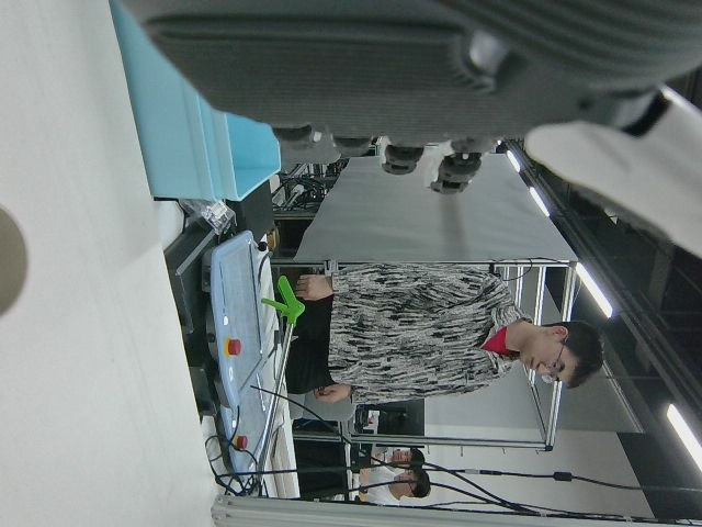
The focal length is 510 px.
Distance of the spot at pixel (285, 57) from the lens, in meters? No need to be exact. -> 0.09m
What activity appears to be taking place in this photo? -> Operating or testing a robot
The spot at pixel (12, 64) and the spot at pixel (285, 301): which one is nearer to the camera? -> The spot at pixel (12, 64)
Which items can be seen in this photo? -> The view includes a light blue bin, a white surface, a bright green clamp-like object, red buttons, black cables, metal framing, ceiling lights and several people.
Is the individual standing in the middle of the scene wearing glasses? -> Yes, glasses are worn.
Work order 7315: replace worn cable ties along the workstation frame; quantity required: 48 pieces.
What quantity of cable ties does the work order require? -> The work order requires 48 pieces.
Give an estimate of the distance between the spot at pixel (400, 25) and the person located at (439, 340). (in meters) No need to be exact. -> 1.71m
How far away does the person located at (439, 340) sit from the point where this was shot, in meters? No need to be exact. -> 1.74m
